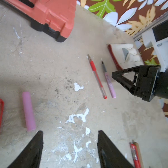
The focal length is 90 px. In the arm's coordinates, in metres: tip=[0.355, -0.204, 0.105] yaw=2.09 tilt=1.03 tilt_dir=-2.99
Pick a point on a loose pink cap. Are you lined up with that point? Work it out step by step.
Loose pink cap: pixel (29, 111)
Where the gripper would land if lowered vertically: (42, 135)
Error right in the picture: about -0.032 m
Error up in the picture: about 0.032 m
Picture right, in the arm's axes = (cos(yaw), sin(yaw)) = (cos(2.09), sin(2.09)) = (-0.496, 0.868)
Picture up, in the arm's axes = (-sin(yaw), cos(yaw)) = (-0.868, -0.496)
Move = error right * picture right + error up * picture up = -0.032 * (-0.496, 0.868) + 0.032 * (-0.868, -0.496) = (-0.012, -0.044) m
Goal = tip + move = (0.355, -0.204) + (-0.012, -0.044) = (0.343, -0.248) m
Distance to move = sqrt((-0.012)^2 + (-0.044)^2) = 0.046 m
Lined up (within 0.02 m)? 0.046 >= 0.02, so no
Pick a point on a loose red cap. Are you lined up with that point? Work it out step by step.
Loose red cap: pixel (1, 110)
Where the gripper would land if lowered vertically: (42, 135)
Error right in the picture: about -0.069 m
Error up in the picture: about 0.033 m
Picture right, in the arm's axes = (cos(yaw), sin(yaw)) = (cos(2.09), sin(2.09)) = (-0.496, 0.868)
Picture up, in the arm's axes = (-sin(yaw), cos(yaw)) = (-0.868, -0.496)
Move = error right * picture right + error up * picture up = -0.069 * (-0.496, 0.868) + 0.033 * (-0.868, -0.496) = (0.006, -0.076) m
Goal = tip + move = (0.355, -0.204) + (0.006, -0.076) = (0.361, -0.280) m
Distance to move = sqrt(0.006^2 + (-0.076)^2) = 0.076 m
Lined up (within 0.02 m)? 0.076 >= 0.02, so no
